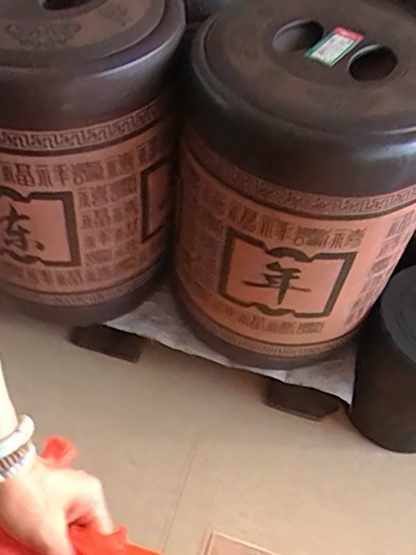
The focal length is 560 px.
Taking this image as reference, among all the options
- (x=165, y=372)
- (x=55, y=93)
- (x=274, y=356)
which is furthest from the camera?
(x=165, y=372)

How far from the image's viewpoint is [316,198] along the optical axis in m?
0.703

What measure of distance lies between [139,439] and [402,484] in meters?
0.527

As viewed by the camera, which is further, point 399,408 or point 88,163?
point 399,408

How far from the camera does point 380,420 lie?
44.71 inches

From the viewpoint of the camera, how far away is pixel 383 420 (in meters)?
1.128

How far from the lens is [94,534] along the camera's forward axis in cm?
41.4

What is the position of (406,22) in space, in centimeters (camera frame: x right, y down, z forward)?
(30.1, -38.4, 88.7)

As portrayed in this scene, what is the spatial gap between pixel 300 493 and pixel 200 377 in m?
0.298

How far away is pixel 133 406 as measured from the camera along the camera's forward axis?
1.081 m

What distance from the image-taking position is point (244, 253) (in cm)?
81.4

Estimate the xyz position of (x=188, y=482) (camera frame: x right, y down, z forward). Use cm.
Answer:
(-3.5, 38.1, 101.9)

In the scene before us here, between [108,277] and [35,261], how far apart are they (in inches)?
4.99

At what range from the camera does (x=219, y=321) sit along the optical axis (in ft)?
3.163

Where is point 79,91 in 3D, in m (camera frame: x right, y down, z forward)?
(-0.158, -0.226, 0.701)

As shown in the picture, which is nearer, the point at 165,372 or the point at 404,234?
the point at 404,234

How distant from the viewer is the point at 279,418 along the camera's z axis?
1137 millimetres

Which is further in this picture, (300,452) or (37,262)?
(300,452)

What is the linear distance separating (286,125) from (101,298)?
48.7cm

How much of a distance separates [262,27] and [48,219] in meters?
0.399

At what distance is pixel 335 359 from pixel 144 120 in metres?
0.579

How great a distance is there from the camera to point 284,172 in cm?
68.9

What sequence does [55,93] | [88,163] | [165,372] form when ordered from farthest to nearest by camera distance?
1. [165,372]
2. [88,163]
3. [55,93]
